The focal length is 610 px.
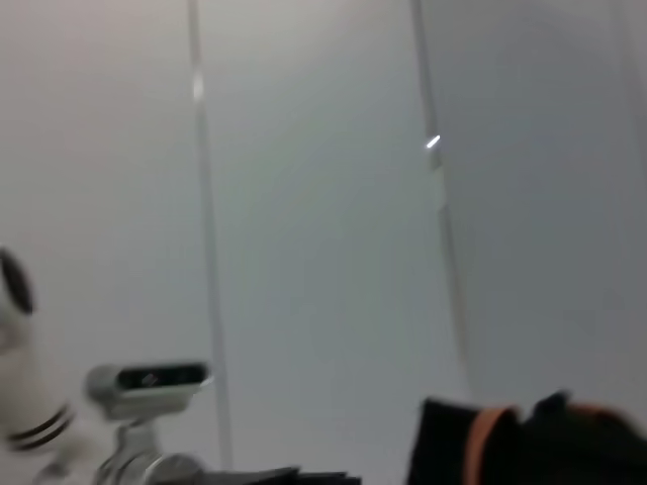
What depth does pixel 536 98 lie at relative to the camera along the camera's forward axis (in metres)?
0.846

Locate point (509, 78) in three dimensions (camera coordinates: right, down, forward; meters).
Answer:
(0.258, -0.240, 0.891)

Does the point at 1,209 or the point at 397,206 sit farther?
the point at 397,206

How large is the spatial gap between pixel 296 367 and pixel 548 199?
1.361 feet

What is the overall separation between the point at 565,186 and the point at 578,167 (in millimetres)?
32

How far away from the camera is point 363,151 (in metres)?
0.945

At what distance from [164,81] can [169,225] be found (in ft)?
0.646

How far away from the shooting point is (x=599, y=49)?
742 mm

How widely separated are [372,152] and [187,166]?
291 millimetres

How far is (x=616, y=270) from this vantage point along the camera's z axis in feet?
2.443

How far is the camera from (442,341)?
95.5cm

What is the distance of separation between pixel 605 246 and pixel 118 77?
65.1cm

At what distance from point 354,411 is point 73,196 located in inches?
18.63

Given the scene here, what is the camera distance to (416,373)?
3.039 ft

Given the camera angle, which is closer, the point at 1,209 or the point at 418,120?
the point at 1,209

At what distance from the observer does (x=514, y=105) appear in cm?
88.6

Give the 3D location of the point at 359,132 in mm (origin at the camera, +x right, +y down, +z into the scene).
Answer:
(45, -172, 946)

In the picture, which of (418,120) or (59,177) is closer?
(59,177)

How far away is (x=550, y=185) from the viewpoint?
835 mm

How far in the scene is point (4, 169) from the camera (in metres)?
0.726

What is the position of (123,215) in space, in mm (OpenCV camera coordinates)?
(-260, -36, 776)
